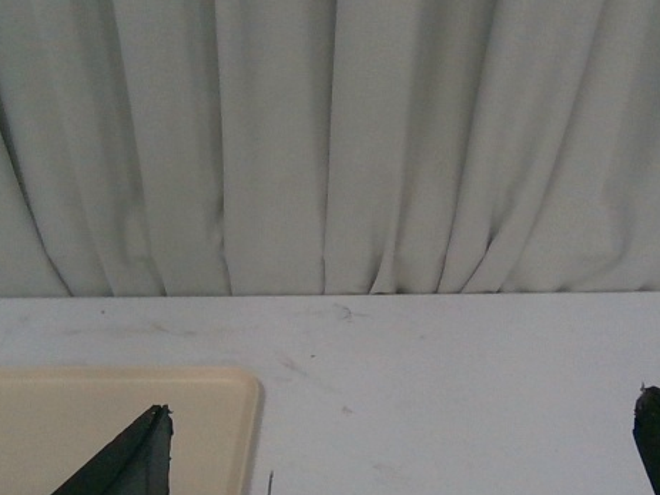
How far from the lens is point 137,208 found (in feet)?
1.854

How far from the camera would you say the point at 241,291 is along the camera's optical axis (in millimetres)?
627

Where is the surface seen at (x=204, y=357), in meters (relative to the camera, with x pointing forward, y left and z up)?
(0.539, 0.120, -0.105)

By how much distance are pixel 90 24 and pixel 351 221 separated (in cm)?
28.1

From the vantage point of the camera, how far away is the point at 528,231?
56.8cm

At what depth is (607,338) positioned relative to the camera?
1.837 ft

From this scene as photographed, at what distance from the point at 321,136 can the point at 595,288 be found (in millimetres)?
358

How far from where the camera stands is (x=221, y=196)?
55.5 centimetres

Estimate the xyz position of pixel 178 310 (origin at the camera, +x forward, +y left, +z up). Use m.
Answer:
(0.609, 0.163, -0.068)

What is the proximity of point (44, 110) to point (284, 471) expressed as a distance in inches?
14.74

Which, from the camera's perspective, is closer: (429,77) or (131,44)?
(131,44)

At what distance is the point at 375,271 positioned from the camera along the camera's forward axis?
0.607 metres

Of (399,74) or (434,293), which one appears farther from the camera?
(434,293)

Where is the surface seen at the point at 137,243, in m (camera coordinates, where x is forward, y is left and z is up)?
(0.587, 0.198, 0.004)

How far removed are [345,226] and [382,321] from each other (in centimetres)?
10.8

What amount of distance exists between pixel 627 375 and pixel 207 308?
0.421 m

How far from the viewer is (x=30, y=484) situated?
0.404 metres

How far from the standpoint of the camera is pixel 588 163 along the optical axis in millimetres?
538

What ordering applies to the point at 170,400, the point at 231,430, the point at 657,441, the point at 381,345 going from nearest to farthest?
the point at 657,441, the point at 231,430, the point at 170,400, the point at 381,345

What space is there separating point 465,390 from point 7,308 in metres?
0.491

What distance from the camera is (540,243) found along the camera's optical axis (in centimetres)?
58.8

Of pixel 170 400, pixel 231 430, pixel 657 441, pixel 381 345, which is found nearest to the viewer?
pixel 657 441

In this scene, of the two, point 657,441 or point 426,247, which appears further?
point 426,247
